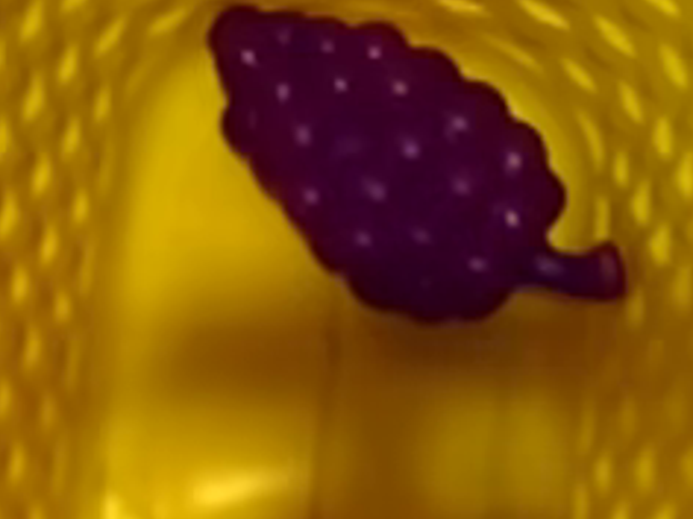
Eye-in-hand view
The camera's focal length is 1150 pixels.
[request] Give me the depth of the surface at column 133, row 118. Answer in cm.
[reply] Around 31.6 cm.
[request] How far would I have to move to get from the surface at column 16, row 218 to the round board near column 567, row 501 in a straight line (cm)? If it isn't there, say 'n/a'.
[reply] n/a
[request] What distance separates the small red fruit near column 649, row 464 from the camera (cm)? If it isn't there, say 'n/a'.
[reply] n/a
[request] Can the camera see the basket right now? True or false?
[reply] True.
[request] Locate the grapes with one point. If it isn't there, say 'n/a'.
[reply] column 386, row 159
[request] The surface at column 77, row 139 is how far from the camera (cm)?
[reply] Around 29.4 cm.
